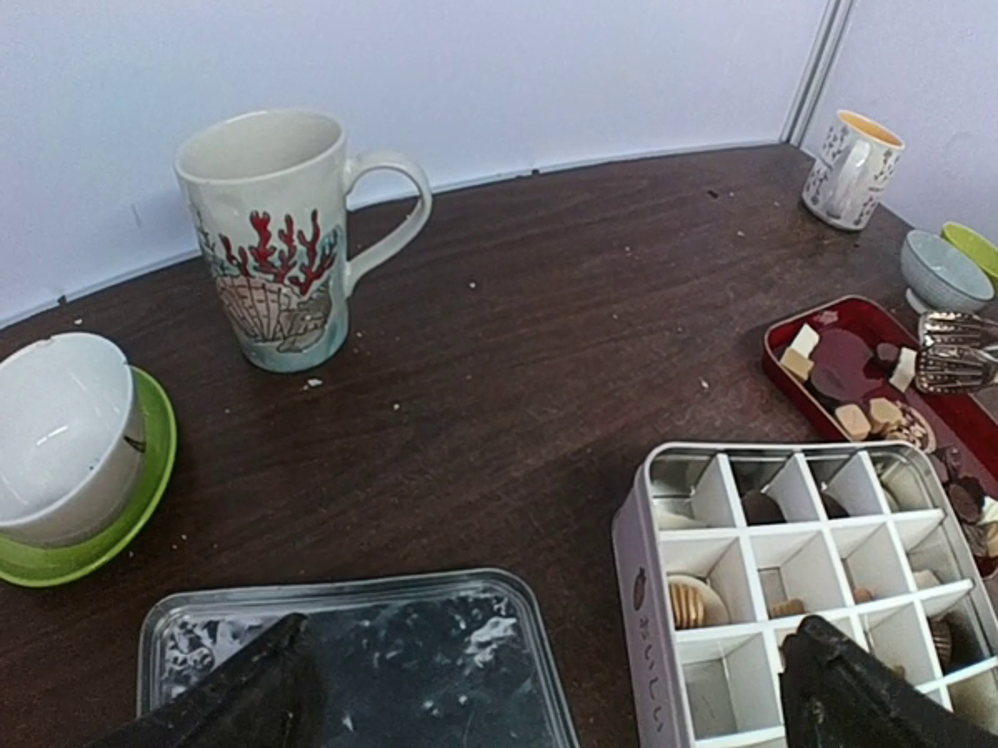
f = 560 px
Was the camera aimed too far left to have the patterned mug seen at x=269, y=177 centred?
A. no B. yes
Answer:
A
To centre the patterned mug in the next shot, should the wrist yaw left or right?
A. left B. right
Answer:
A
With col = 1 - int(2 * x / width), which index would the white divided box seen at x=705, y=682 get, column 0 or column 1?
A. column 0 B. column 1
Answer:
A
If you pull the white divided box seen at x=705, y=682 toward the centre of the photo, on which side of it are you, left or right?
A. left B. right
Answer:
A
